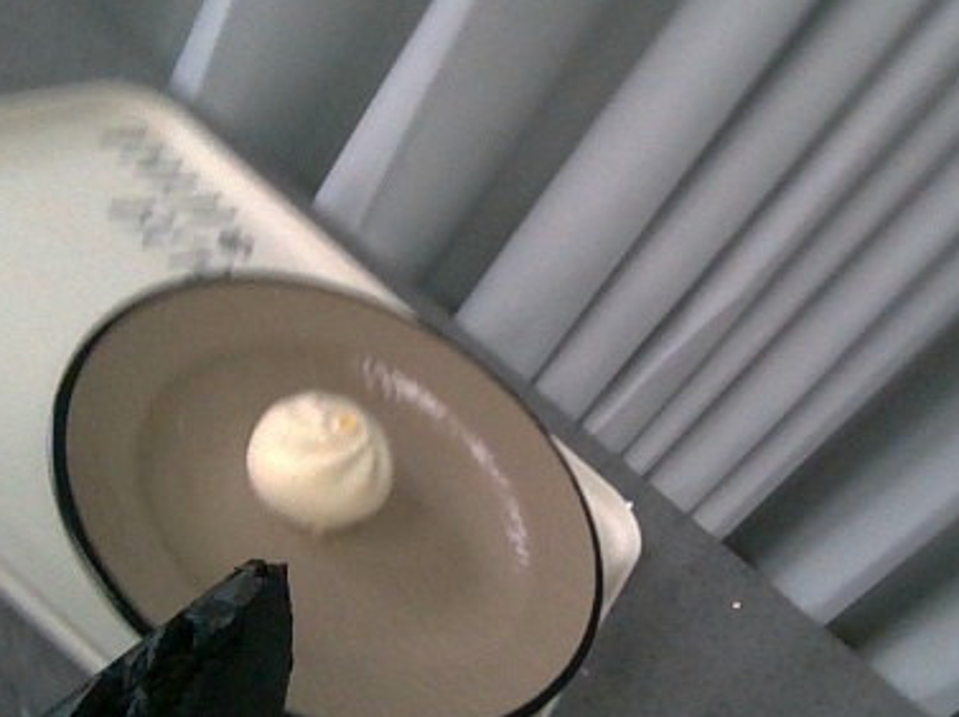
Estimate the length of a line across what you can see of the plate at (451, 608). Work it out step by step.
Actual size ≈ 21.4 cm
Edges: (81, 349), (576, 665)
Size in pixels = √((576 - 81)² + (665 - 349)²) = 587 px
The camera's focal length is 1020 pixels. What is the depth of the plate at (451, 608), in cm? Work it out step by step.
Distance from the camera = focal length × actual size / size in pixels = 1020 × 21.4 / 587 = 37.2 cm
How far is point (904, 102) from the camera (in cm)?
46.1
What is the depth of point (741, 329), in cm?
52.8
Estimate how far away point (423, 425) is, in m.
0.46
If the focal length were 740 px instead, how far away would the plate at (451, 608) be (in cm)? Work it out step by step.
Distance from the camera = focal length × actual size / size in pixels = 740 × 21.4 / 587 = 27.0 cm
